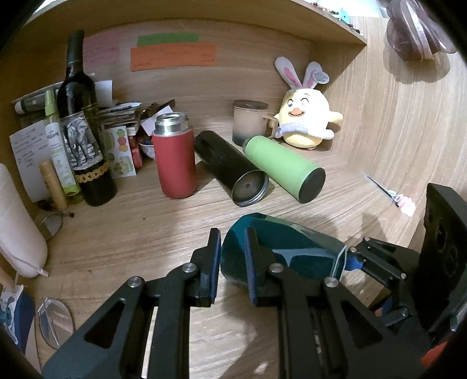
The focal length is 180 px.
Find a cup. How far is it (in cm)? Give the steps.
Location: (252, 119)
Endpoints: (233, 122), (277, 124)
Apparent size = √((277 - 233)² + (124 - 122)²) = 44 px
Physical size ≈ 10.8 cm
Distance = focal length · physical size / apparent size = 180 · 10.8 / 44 = 44.2 cm
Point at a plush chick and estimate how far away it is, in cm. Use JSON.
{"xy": [305, 107], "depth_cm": 40.7}
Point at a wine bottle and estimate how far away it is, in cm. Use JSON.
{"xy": [83, 138], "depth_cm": 18.3}
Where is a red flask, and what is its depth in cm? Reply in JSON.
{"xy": [172, 134], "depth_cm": 21.8}
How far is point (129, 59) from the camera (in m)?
0.277
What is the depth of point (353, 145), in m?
0.411
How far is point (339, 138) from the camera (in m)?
0.452
